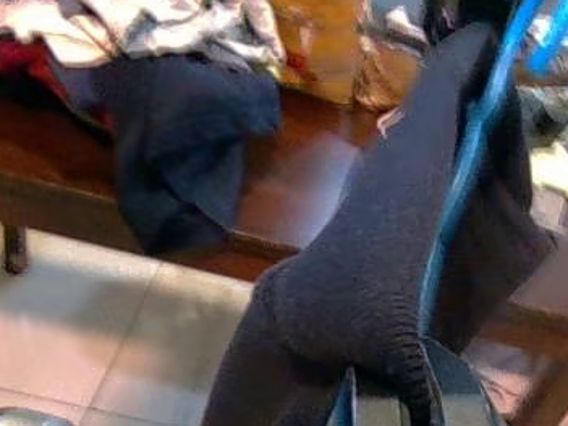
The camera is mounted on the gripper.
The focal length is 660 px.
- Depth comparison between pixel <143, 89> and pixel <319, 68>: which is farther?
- pixel <319, 68>
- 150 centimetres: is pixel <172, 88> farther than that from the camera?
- no
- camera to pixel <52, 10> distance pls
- around 67.9 centimetres
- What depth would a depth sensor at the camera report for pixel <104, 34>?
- around 66.6 centimetres
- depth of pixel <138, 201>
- around 66.6 centimetres
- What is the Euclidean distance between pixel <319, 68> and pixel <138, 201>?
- around 39.5 centimetres
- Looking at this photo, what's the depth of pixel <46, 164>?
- around 69.5 centimetres
